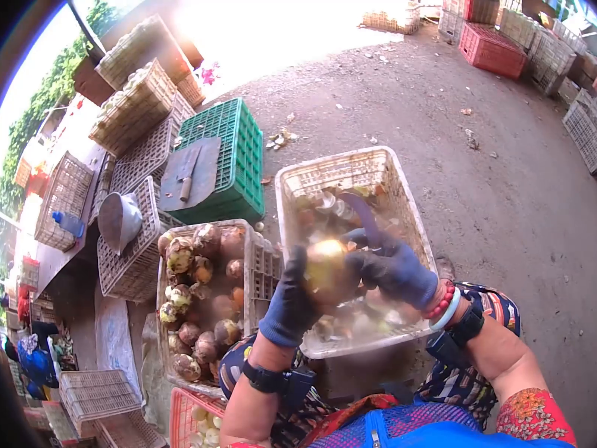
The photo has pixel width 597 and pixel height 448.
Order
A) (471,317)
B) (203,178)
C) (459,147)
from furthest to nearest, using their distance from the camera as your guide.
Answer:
1. (459,147)
2. (203,178)
3. (471,317)

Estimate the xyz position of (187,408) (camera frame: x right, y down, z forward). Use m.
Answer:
(-0.430, 0.638, 0.551)

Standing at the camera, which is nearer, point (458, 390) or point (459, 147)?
point (458, 390)

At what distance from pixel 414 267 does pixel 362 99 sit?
3.728ft

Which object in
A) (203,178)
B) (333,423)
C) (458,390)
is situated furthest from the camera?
(203,178)

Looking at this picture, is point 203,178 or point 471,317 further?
point 203,178

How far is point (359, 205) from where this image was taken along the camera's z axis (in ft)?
0.958

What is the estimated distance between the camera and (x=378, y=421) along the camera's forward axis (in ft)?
0.709

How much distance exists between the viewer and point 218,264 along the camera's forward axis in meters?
0.653

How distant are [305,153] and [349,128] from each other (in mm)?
251

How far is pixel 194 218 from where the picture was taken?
3.090 ft

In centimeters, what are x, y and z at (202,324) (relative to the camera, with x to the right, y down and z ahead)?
(-30.8, 30.2, 62.1)

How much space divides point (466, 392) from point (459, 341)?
145mm

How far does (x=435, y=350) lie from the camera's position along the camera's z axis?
8.83 inches

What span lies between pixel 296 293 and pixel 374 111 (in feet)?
3.566

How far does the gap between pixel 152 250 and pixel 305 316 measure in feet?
2.434

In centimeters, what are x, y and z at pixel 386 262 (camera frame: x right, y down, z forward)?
(10.9, 4.7, 27.0)

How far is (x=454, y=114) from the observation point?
96.0 cm

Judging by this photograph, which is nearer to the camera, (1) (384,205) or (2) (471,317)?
(2) (471,317)

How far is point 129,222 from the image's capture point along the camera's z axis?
26.70 inches

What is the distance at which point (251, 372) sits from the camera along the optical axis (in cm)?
27.1

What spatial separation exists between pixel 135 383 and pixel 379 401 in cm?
135.4

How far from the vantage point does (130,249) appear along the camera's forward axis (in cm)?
73.7
